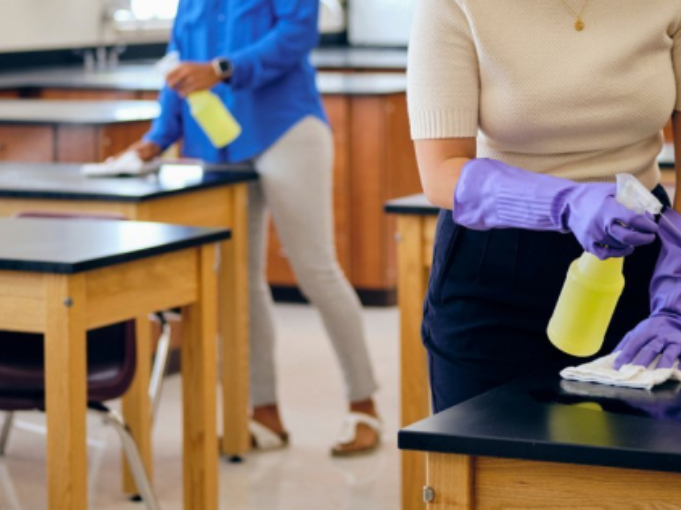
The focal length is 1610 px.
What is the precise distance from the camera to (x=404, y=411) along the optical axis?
3343 mm

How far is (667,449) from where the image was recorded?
1.48m

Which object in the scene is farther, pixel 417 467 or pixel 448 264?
pixel 417 467

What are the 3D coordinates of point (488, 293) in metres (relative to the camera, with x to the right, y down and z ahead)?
(0.18, 0.05, 1.94)

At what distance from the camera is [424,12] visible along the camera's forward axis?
194 cm

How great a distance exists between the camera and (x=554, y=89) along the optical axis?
1.90 metres

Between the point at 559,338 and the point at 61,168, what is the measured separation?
100 inches

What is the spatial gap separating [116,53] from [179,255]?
5.11 meters

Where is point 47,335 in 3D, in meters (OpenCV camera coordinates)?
(-0.49, 0.14, 2.72)

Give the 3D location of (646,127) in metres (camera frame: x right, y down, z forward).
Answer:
(0.37, -0.15, 1.94)

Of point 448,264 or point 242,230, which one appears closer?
point 448,264

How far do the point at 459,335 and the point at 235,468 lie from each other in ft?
6.52

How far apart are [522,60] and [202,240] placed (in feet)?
3.90

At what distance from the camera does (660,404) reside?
1666 mm

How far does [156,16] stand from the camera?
8275 millimetres

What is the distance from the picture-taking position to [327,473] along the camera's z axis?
150 inches

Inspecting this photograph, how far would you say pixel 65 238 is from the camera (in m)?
2.94

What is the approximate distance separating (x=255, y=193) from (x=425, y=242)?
768 millimetres

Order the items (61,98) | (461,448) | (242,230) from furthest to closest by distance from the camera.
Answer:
(61,98)
(242,230)
(461,448)

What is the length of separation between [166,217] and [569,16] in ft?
6.24

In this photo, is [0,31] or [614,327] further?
[0,31]

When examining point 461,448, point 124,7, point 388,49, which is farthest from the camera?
point 388,49

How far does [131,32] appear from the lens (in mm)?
8076
